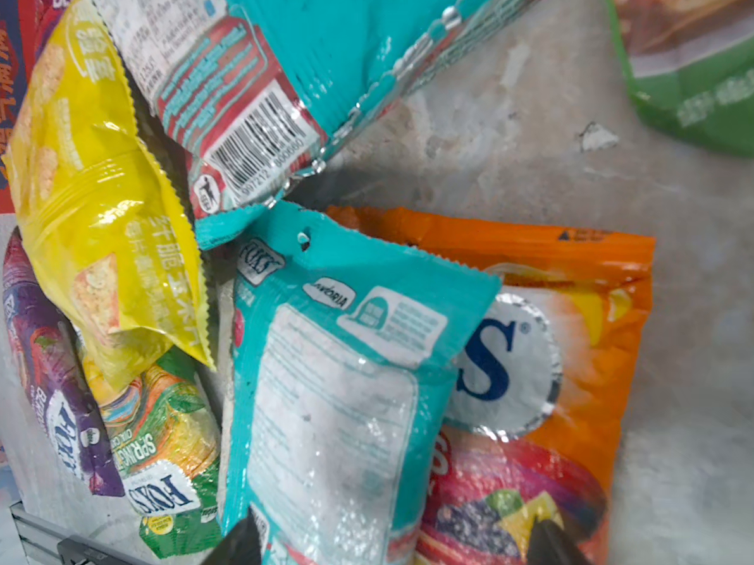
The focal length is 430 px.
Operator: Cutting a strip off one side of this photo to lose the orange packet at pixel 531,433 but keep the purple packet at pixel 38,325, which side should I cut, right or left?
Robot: Right
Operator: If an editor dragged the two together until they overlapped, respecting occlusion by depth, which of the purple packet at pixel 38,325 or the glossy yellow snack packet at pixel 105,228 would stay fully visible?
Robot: The glossy yellow snack packet
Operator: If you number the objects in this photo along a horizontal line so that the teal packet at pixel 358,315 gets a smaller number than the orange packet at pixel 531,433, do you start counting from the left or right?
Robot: Left
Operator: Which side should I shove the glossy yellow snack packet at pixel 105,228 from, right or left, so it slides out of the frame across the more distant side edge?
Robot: Left
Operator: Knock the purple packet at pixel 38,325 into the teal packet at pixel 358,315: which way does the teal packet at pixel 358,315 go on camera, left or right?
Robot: Right
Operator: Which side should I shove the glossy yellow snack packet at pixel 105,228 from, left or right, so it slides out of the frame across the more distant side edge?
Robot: Left
